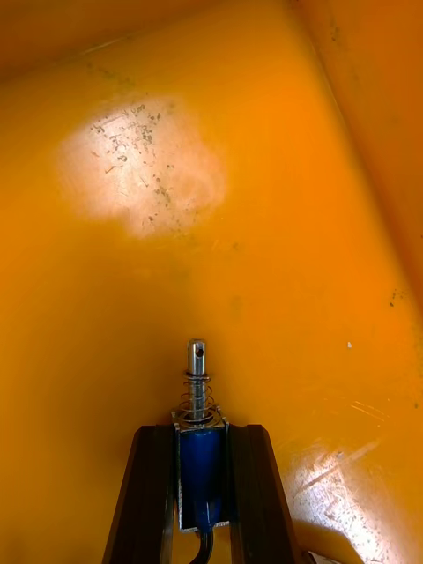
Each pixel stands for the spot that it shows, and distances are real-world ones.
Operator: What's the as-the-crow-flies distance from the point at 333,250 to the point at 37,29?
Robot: 10.1 centimetres
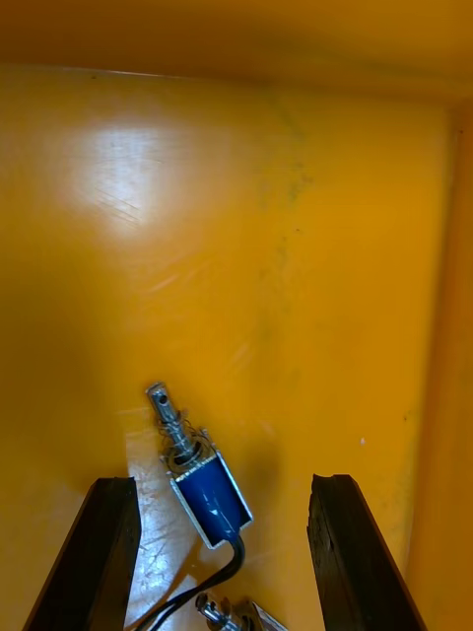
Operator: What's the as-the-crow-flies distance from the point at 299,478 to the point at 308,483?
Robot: 0.5 centimetres
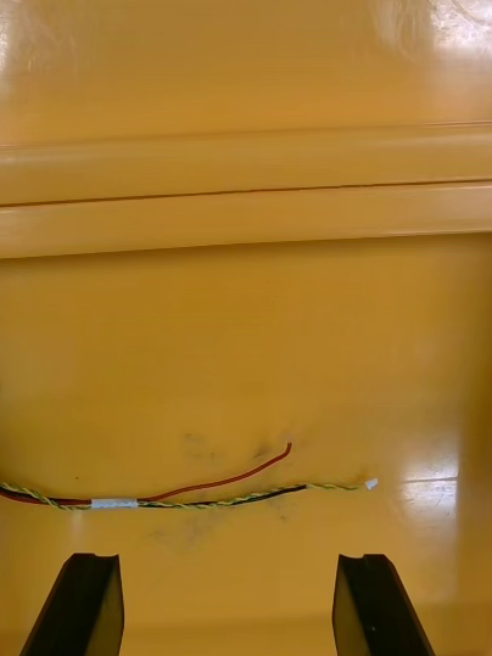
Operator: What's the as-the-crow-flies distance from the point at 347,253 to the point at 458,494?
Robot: 14.9 centimetres
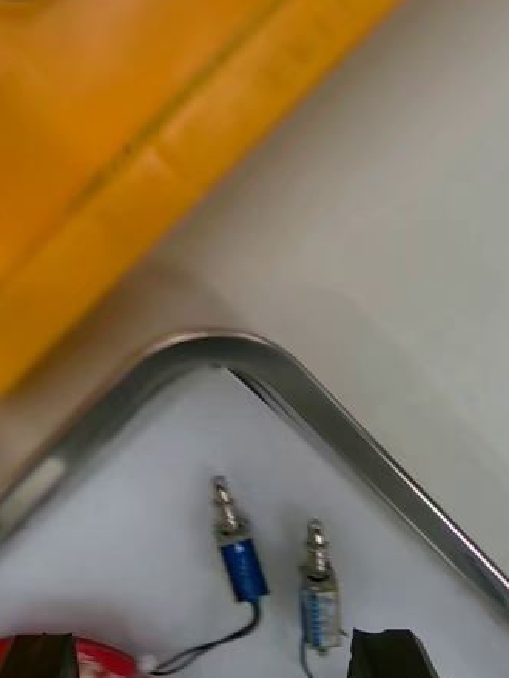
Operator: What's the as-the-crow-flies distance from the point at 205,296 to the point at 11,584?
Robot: 13.6 centimetres
